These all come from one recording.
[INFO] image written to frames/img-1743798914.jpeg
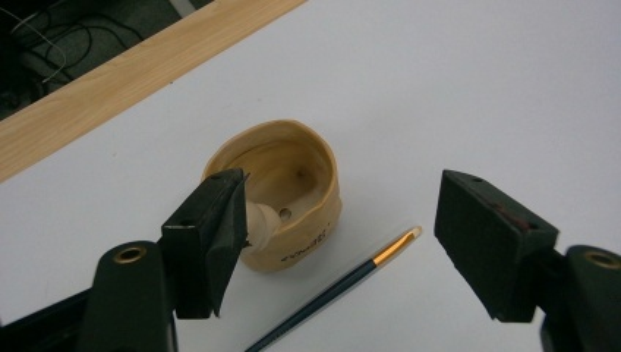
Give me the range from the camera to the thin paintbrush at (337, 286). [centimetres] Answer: Approximately 21.9 centimeters.
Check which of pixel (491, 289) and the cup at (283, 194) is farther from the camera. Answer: The cup at (283, 194).
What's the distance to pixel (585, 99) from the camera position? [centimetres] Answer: Approximately 26.3 centimeters.
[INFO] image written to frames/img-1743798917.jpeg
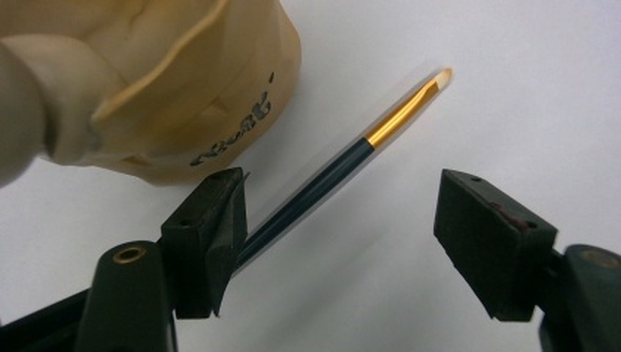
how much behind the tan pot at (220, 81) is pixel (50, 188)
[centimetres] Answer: Approximately 6.9 centimeters.
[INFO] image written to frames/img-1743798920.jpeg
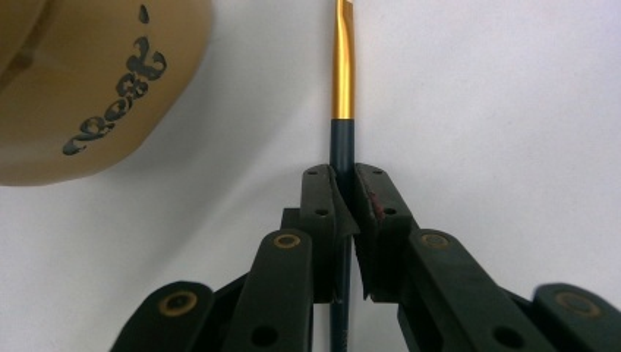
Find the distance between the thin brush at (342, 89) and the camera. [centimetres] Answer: Approximately 10.0 centimeters.
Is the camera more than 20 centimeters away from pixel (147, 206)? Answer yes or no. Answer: No.
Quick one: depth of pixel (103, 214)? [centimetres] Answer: Approximately 10.9 centimeters.
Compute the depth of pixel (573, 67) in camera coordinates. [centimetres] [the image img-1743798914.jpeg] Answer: Approximately 27.6 centimeters.
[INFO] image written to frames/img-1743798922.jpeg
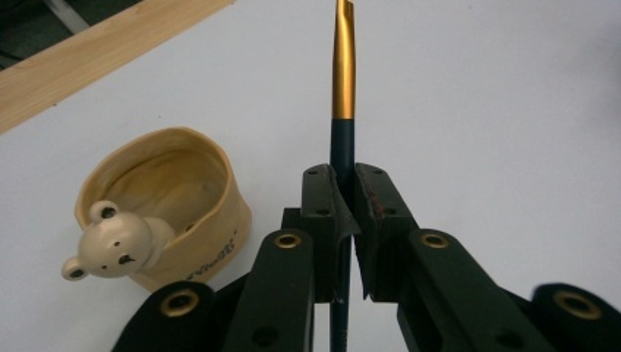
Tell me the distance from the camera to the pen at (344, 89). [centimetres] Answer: Approximately 10.0 centimeters.
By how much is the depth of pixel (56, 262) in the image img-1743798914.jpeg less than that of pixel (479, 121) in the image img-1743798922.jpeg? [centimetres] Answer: 3.8 centimeters.
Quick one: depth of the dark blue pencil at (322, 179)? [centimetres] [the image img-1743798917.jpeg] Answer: Approximately 12.8 centimeters.
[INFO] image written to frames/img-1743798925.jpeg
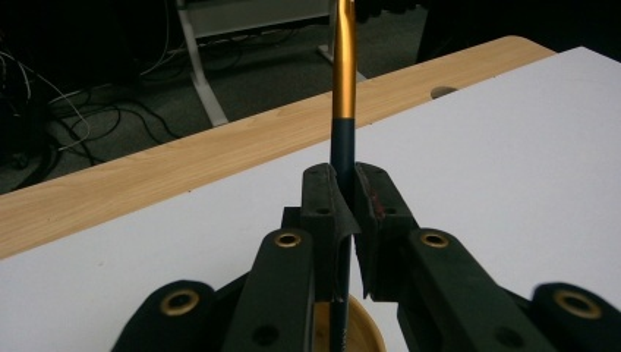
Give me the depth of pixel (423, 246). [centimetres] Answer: Approximately 6.9 centimeters.
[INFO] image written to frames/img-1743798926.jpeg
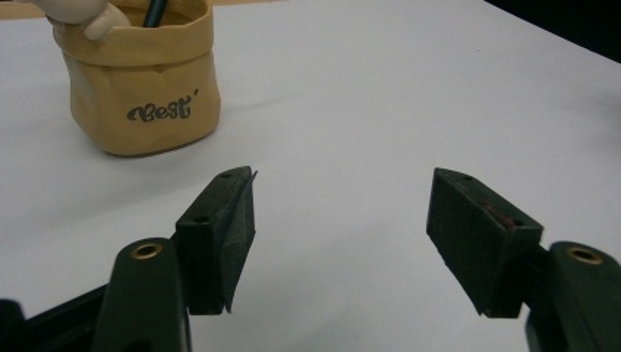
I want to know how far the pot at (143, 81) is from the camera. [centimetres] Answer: Approximately 16.1 centimeters.
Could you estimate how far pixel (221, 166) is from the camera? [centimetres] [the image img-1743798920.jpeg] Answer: Approximately 10.6 centimeters.
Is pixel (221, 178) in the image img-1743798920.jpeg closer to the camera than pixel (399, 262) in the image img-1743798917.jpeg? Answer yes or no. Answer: Yes.
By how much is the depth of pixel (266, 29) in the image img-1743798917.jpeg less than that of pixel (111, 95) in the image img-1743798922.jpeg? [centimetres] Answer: 20.3 centimeters.
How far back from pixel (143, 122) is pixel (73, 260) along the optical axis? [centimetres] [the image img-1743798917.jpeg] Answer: Approximately 7.2 centimeters.
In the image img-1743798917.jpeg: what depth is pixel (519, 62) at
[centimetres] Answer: Approximately 12.6 centimeters.
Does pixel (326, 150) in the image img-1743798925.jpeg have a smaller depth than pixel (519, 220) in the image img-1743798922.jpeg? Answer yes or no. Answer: No.
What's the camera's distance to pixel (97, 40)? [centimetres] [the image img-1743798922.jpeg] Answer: Approximately 34.1 centimeters.
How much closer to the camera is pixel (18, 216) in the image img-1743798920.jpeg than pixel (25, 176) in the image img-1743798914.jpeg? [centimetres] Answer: 17.0 centimeters.
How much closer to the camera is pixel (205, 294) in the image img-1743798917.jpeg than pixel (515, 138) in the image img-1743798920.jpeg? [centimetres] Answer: 3.4 centimeters.
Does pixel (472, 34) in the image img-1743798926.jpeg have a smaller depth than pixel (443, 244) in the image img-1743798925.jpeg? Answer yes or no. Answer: No.
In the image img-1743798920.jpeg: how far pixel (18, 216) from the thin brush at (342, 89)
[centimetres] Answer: Approximately 12.1 centimeters.
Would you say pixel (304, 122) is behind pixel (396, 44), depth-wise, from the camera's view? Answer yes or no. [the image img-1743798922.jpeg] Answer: No.
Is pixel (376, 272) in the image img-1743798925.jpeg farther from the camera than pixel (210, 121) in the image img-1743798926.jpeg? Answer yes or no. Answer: No.
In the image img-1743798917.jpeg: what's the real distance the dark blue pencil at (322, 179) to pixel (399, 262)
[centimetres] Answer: Approximately 4.5 centimeters.
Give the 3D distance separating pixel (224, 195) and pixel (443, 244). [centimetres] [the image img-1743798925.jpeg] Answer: Approximately 23.7 centimeters.
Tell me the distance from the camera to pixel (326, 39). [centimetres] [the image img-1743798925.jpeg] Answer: Approximately 200.9 centimeters.
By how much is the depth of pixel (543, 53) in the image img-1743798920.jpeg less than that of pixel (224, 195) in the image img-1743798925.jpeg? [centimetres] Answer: 18.4 centimeters.
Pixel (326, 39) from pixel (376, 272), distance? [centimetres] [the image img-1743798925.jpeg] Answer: Approximately 212.7 centimeters.
